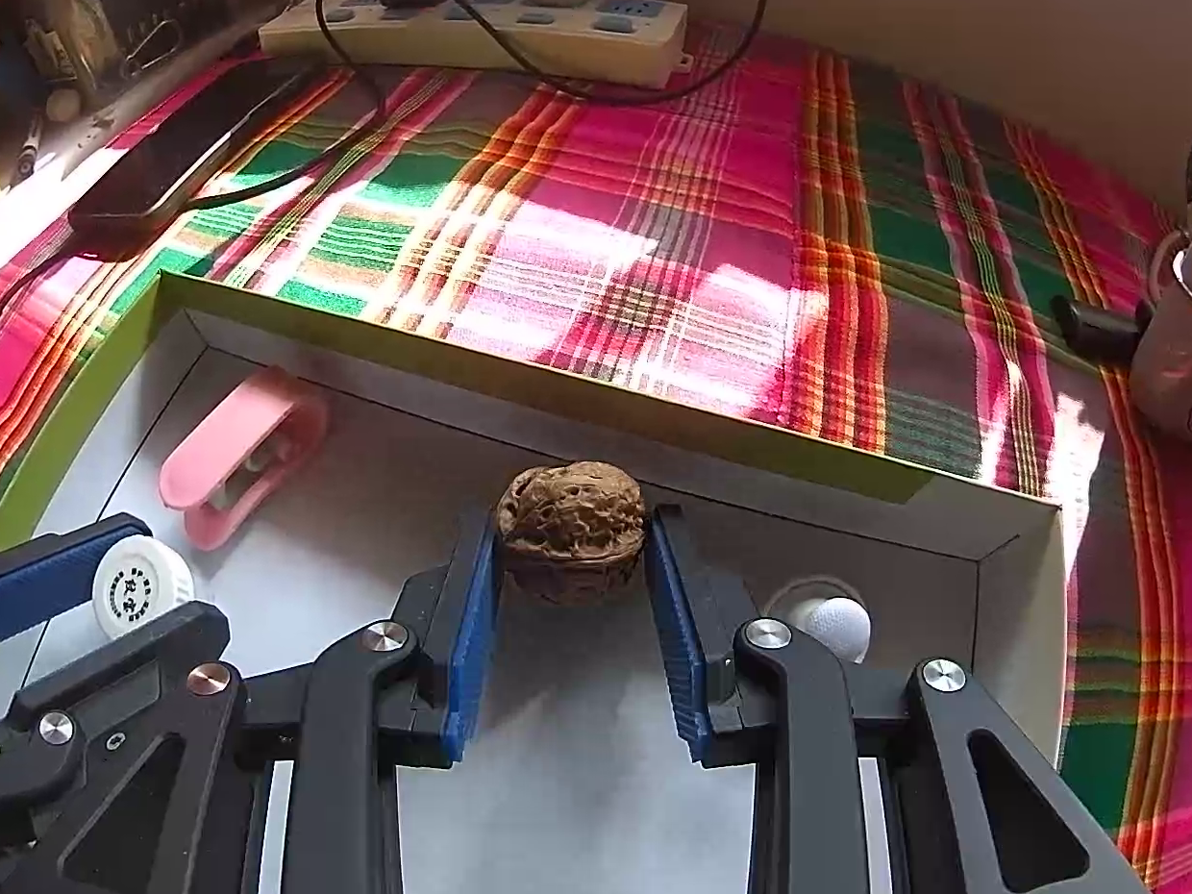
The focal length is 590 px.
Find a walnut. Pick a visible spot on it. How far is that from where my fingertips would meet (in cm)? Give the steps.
Where the fingertips would meet: at (572, 537), depth ≈ 12.9 cm
Walnut: at (569, 526), depth ≈ 10.4 cm
Forward = object depth - fingertip depth = 10.4 - 12.9 = -2.5 cm
Right of the fingertips ≈ -0.1 cm
Down from the fingertips ≈ -0.9 cm
Total distance = sqrt(forward^2 + right^2 + down^2) = sqrt((-2.5)^2 + (-0.1)^2 + (-0.9)^2) = 2.7 cm
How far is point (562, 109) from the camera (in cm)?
24.7
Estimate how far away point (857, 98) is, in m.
0.28
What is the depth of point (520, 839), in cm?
9.3
